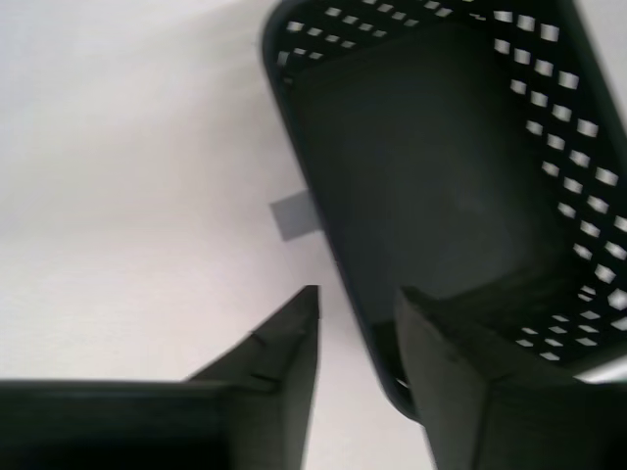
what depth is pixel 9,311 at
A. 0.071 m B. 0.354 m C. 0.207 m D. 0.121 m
C.
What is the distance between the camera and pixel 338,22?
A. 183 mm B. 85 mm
A.
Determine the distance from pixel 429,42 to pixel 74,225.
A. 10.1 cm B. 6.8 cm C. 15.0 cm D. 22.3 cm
D.
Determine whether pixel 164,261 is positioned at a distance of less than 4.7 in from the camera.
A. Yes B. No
B.
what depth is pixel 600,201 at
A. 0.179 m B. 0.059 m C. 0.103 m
A.
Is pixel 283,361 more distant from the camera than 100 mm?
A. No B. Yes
A.
